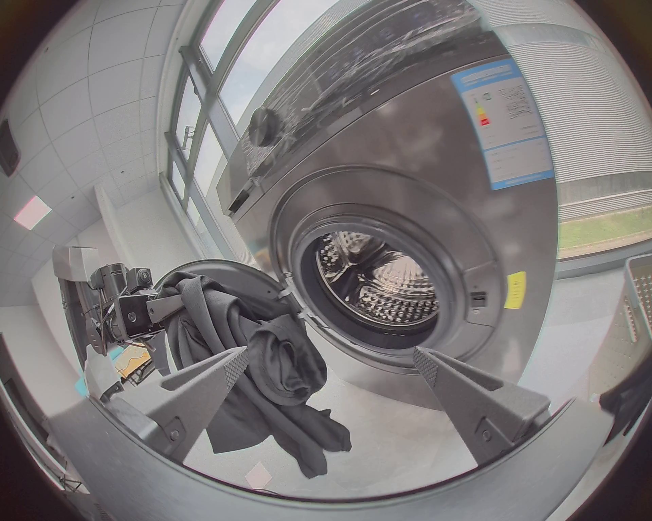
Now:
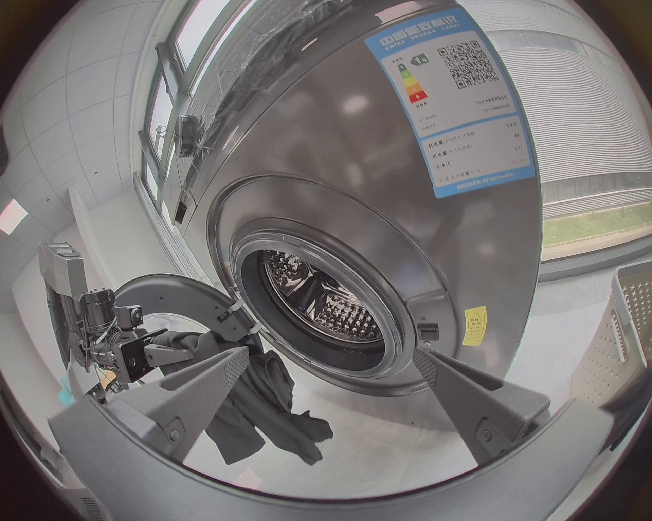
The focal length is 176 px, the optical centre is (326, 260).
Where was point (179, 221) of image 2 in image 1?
[234, 210]
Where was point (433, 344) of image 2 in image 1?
[481, 311]
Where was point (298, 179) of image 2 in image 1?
[388, 171]
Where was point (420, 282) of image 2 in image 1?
[476, 254]
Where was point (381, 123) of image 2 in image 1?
[458, 137]
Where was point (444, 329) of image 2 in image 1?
[491, 296]
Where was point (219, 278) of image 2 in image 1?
[271, 266]
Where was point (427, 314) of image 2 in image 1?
[479, 283]
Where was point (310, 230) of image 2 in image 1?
[388, 214]
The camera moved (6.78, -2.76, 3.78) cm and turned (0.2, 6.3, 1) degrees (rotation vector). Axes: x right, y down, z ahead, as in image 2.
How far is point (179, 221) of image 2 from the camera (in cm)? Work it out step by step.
Same point in image 1: (234, 210)
Lens distortion: too large to triangulate
Depth by eye ≈ 33.2 cm
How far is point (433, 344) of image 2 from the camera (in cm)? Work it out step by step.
Same point in image 1: (481, 311)
Lens distortion: too large to triangulate
Depth by eye ≈ 16.7 cm
